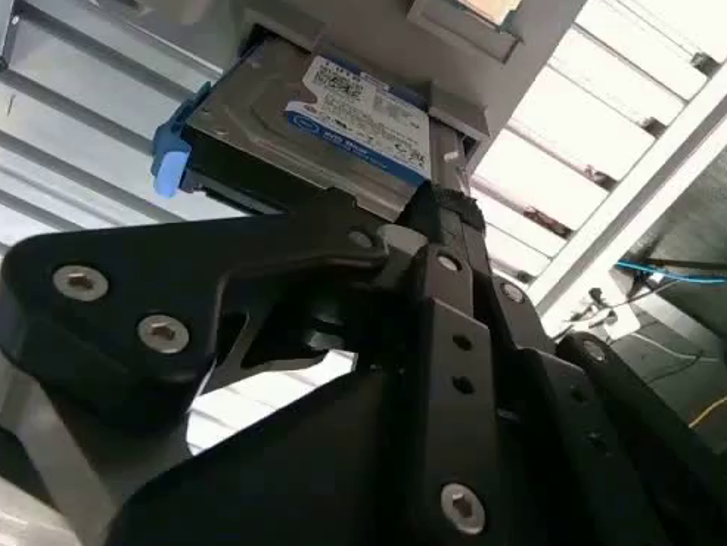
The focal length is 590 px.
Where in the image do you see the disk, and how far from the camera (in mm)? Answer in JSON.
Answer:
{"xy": [319, 126], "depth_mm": 209}

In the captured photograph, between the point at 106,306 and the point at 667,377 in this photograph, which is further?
the point at 667,377

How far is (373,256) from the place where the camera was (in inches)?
4.28

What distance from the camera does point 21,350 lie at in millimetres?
72

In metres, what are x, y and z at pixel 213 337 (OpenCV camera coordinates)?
(-0.020, 0.008, 0.078)

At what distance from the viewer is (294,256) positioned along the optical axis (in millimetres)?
99

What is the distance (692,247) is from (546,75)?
3.824 feet

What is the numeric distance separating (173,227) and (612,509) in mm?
74

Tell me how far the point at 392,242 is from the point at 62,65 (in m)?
0.283

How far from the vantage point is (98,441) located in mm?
71

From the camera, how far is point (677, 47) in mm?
289

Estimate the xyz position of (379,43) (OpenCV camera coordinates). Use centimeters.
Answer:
(0.8, -11.5, 29.0)

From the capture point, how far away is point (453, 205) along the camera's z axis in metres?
0.151

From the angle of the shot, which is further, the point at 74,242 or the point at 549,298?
the point at 549,298

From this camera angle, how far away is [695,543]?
0.284 feet

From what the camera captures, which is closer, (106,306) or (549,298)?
(106,306)

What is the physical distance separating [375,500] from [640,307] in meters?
1.376

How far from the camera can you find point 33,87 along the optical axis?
33.1 cm
